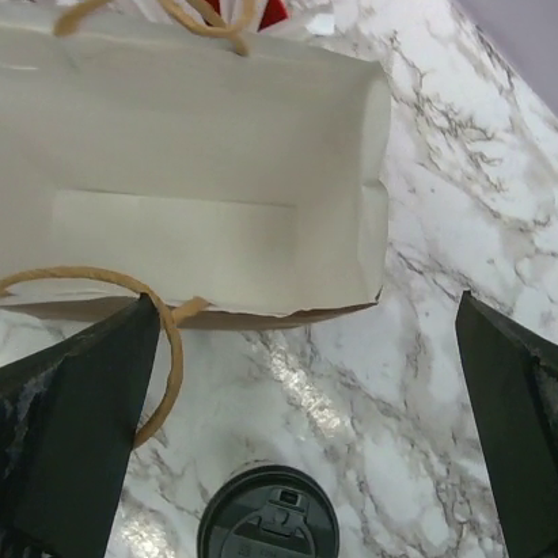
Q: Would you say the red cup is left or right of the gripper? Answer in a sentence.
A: Relative to my fingers, the red cup is on my left.
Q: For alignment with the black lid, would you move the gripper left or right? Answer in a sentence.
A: Compared with the jaws, the black lid is off to the left.
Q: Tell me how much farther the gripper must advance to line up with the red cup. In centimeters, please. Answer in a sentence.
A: To be level with the red cup, the gripper must still advance 27.8cm.
